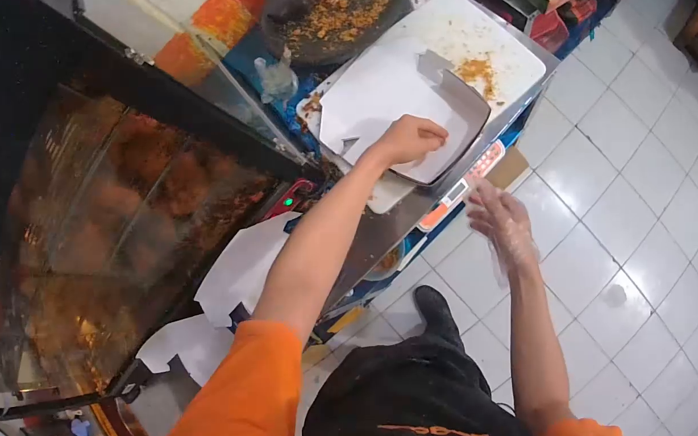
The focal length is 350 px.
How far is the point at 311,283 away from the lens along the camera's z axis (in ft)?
1.336

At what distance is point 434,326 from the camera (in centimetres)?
138.2

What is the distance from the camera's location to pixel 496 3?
25.26 inches

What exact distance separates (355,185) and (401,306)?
1.103 meters

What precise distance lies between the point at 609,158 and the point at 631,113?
27.5cm

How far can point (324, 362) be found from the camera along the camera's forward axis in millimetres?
1487

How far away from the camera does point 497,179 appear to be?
1031 mm

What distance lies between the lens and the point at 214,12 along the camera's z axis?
2.318 ft

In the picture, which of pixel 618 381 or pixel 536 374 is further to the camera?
pixel 618 381

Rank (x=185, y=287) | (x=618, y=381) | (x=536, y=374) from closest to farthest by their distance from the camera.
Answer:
1. (x=536, y=374)
2. (x=185, y=287)
3. (x=618, y=381)

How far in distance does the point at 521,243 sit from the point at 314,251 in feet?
0.968

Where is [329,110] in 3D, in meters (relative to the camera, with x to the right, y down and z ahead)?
(-0.041, -0.215, 0.681)

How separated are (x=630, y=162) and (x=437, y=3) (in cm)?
124.0

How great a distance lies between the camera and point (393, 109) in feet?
2.112

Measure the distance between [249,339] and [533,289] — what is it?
38.6 cm

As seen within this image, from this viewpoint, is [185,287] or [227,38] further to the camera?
[227,38]

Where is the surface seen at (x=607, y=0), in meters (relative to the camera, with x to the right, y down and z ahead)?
(1.227, -1.013, 1.071)

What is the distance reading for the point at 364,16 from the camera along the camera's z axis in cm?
64.5

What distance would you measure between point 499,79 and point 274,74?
0.483 m

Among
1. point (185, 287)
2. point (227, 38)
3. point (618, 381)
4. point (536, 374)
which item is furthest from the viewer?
point (618, 381)

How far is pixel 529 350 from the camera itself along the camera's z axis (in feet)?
1.431

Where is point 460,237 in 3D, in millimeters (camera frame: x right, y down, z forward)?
(468, 90, 1427)
